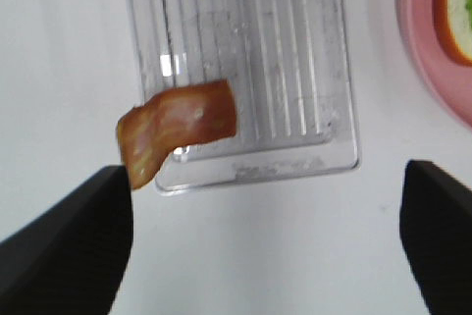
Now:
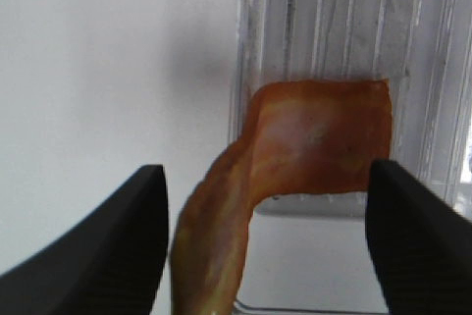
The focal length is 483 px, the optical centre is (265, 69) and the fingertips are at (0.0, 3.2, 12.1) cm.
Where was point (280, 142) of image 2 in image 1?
[178, 119]
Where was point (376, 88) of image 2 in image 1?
[222, 84]
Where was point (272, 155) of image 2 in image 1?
[175, 126]
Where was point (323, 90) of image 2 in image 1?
[196, 90]
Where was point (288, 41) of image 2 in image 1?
[172, 70]
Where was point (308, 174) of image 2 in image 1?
[197, 133]
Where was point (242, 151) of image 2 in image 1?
[147, 109]
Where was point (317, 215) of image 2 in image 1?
[208, 158]
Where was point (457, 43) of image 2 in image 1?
[256, 55]
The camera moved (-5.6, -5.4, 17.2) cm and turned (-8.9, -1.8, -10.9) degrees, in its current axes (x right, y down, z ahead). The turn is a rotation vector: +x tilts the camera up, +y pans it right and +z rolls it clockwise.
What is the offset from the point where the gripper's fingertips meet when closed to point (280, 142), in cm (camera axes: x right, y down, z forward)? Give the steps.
In image 1: (178, 119)
Lens distortion: small
With the camera's turn undone = (178, 119) rotated by (8.9, 1.8, 10.9) degrees = (193, 28)
Parallax in y = 28 − 142 = -114 px
Pixels from centre = 28 − 69 = -41 px
Depth = (focal length × move down − pixels from centre × move ahead) ÷ parallax = (483 × (-5.4) − (-41) × 17.2) ÷ (-114) = (-2608.2 − (-705.2)) ÷ (-114) = -1903 ÷ (-114) = 16.7 cm
Right of the camera = (x − centre x) × depth ÷ focal length = (280 − 265) × 16.7 ÷ 483 = 0.5 cm
Down from the camera = (y − centre y) × depth ÷ focal length = (142 − 69) × 16.7 ÷ 483 = 2.5 cm
Offset = (right, down, depth) − fingertips = (0.5, 2.5, 16.7) − (0.0, 3.2, 12.1) = (0.5, -0.7, 4.6) cm
Between the fingers? no
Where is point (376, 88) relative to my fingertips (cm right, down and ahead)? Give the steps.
In image 1: (222, 84)
Lens distortion: small
With the camera's turn undone = (222, 84) rotated by (8.9, 1.8, 10.9) degrees = (242, 2)
Parallax in x = 242 − 376 = -134 px
Pixels from centre = 242 − 265 = -23 px
Depth = (focal length × move right − pixels from centre × move ahead) ÷ parallax = (483 × (-5.6) − (-23) × 17.2) ÷ (-134) = (-2704.8 − (-395.6)) ÷ (-134) = -2309.2 ÷ (-134) = 17.2 cm
Right of the camera = (x − centre x) × depth ÷ focal length = (376 − 265) × 17.2 ÷ 483 = 4.0 cm
Down from the camera = (y − centre y) × depth ÷ focal length = (88 − 69) × 17.2 ÷ 483 = 0.7 cm
Offset = (right, down, depth) − fingertips = (4.0, 0.7, 17.2) − (0.0, 3.2, 12.1) = (4.0, -2.5, 5.1) cm
Between the fingers? no
